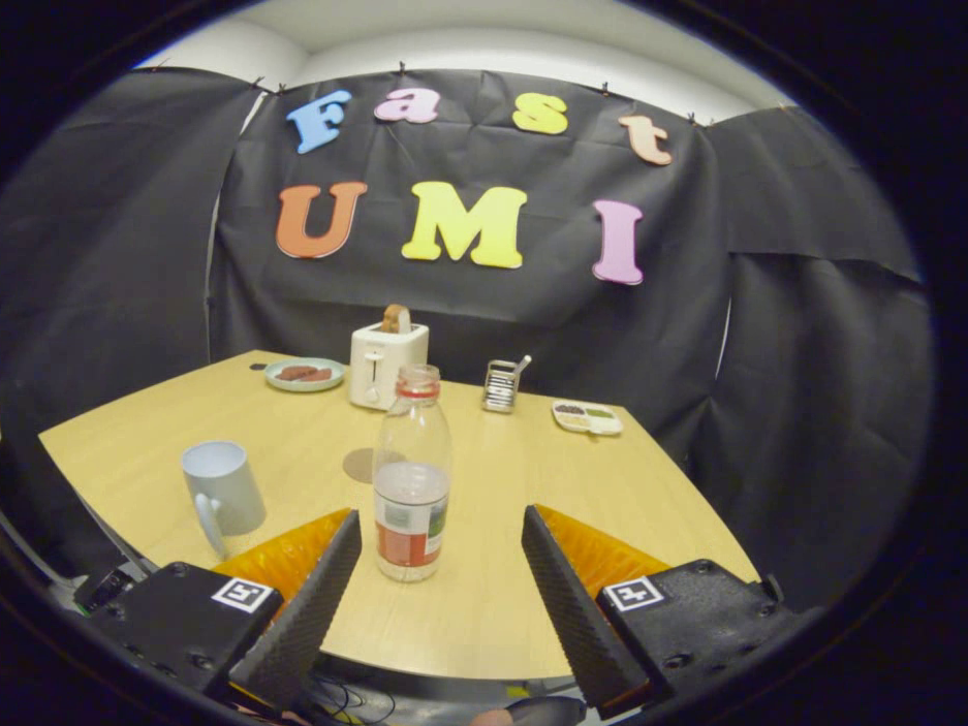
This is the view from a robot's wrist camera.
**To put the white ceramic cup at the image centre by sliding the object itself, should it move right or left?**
right

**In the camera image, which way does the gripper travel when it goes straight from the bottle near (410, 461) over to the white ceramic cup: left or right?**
left

